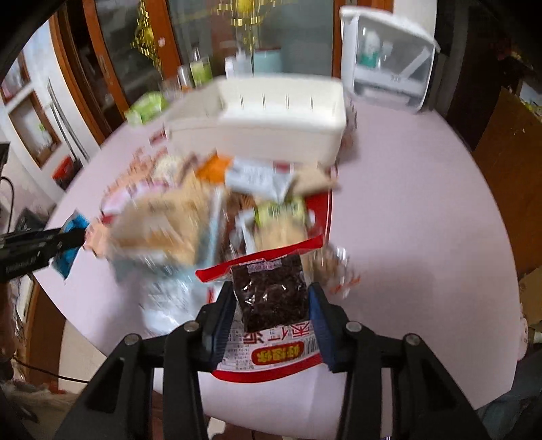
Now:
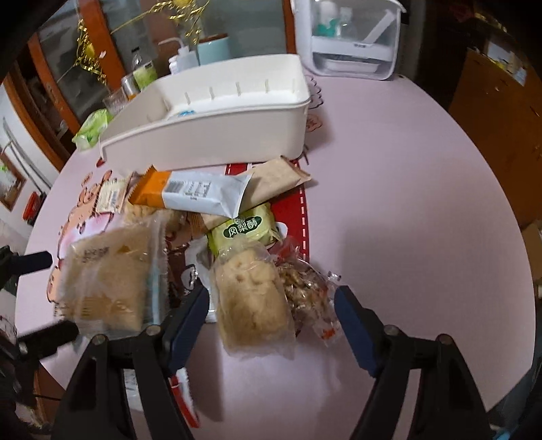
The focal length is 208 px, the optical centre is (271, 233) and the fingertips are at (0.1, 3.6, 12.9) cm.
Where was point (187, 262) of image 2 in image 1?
[236, 225]
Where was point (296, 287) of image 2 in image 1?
[317, 255]
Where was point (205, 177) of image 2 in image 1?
[261, 167]
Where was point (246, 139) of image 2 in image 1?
[293, 146]
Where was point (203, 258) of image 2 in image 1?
[249, 226]
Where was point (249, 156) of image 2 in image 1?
[292, 160]
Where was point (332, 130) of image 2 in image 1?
[361, 150]
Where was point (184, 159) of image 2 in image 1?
[239, 152]
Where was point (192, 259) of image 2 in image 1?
[241, 225]
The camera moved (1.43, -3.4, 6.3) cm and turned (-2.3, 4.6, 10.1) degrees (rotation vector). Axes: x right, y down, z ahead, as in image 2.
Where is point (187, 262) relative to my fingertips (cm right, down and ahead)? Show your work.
In image 1: (236, 225)
Lens distortion: small
Corrected for the turn = (236, 225) rotated by (2.3, -4.6, -10.1) degrees = (217, 224)
Disparity in y = 224 - 262 = -38 px
Pixels from centre = 224 - 233 = -9 px
Depth = (focal length × move down - pixels from centre × move ahead) / disparity = (208 × (-3.4) - (-9) × 6.3) / (-38) = (-707.2 - (-56.7)) / (-38) = -650.5 / (-38) = 17.1 cm
Right of the camera ≈ -7.4 cm
Down from the camera ≈ 2.6 cm
Offset = (right, down, depth) - fingertips = (-7.4, 2.6, 17.1) - (0.1, 3.6, 12.9) = (-7.5, -1.0, 4.2) cm
Between the fingers? no
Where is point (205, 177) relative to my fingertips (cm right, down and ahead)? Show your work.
In image 1: (261, 167)
Lens distortion: too large to triangulate
Depth ≈ 18.4 cm
Right of the camera ≈ -6.2 cm
Down from the camera ≈ -5.3 cm
Offset = (right, down, depth) - fingertips = (-6.2, -5.3, 18.4) - (0.1, 3.6, 12.9) = (-6.3, -8.9, 5.5) cm
Between the fingers? no
